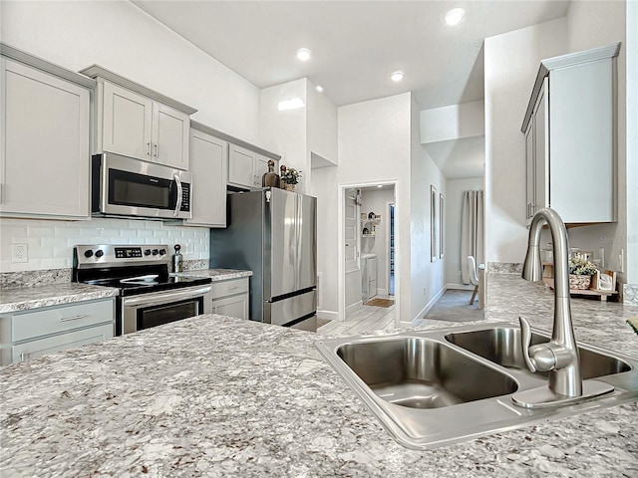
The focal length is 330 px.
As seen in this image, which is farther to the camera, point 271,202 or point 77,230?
point 271,202

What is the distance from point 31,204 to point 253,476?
2.21 meters

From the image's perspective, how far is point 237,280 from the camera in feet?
10.2

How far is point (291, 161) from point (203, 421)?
12.5 feet

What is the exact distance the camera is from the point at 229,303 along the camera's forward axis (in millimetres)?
3004

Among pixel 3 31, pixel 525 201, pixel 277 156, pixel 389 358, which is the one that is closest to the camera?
pixel 389 358

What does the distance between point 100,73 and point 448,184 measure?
7.71 metres

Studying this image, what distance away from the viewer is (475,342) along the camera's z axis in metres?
1.20

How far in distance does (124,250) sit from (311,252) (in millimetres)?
1810

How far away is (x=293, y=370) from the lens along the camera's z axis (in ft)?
2.71

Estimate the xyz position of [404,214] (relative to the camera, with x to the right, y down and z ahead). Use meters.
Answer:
(1.15, -0.33, 4.50)

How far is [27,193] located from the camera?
6.24 feet

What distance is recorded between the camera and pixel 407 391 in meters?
1.08

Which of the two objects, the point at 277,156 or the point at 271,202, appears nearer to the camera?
the point at 271,202

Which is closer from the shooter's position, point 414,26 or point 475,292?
point 414,26

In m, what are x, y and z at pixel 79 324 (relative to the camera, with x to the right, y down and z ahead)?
(-1.33, 0.47, 1.86)

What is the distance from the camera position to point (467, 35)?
10.6 feet

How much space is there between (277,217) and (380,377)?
7.54 ft

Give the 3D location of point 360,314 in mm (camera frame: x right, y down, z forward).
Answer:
(658, 1198, 5316)

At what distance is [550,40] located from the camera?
304 centimetres

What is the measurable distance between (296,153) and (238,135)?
0.73 meters

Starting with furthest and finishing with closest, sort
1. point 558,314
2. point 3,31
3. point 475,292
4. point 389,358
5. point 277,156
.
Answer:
point 475,292 > point 277,156 > point 3,31 > point 389,358 > point 558,314

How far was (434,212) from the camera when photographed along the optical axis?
6270mm
